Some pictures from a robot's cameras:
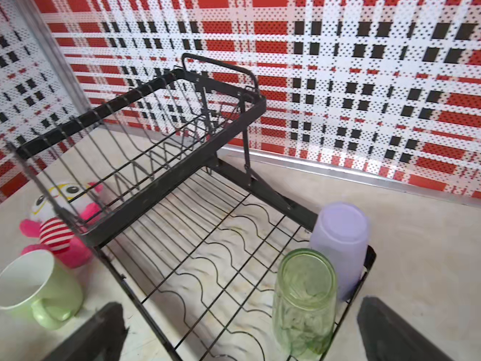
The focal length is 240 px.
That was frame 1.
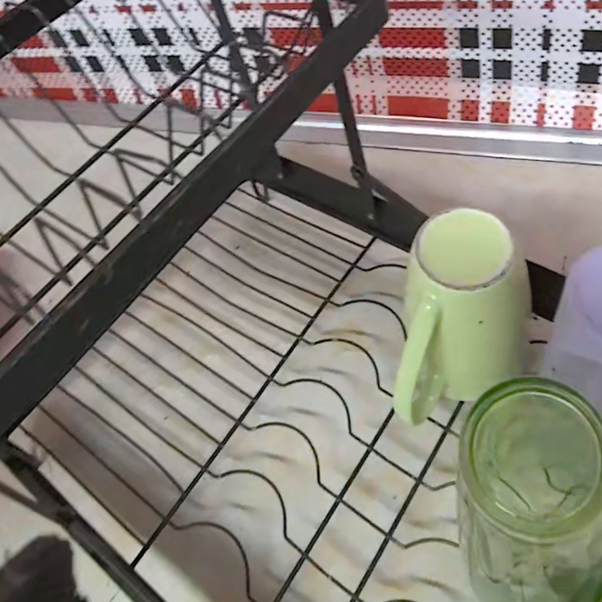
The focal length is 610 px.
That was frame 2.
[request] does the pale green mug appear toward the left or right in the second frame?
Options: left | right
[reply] right
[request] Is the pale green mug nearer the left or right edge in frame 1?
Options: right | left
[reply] left
